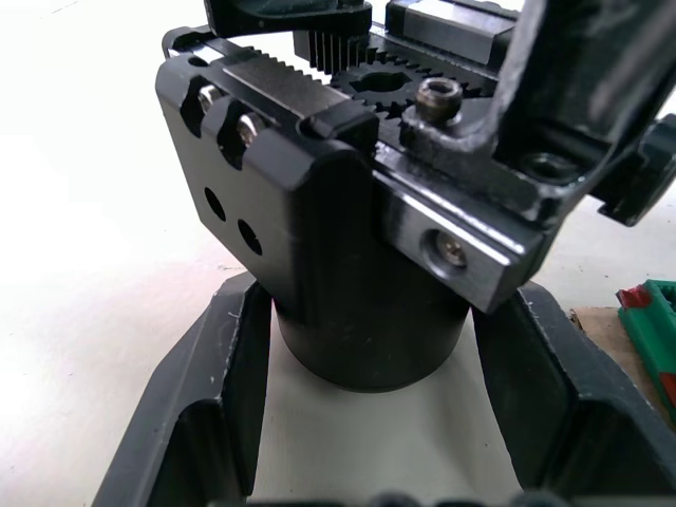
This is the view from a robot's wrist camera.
Question: As seen in the photo, which lies farther from the camera: pixel 92,324 or pixel 23,479?
Answer: pixel 92,324

Question: Judging by depth only, is pixel 187,410 nearer to the viewer than pixel 660,373? Reply YES or NO.
Answer: YES

Question: camera to pixel 201,204 distance pls
Answer: about 0.070 m

Question: Compute the depth of pixel 91,374 in camera coordinates.
Answer: about 0.093 m

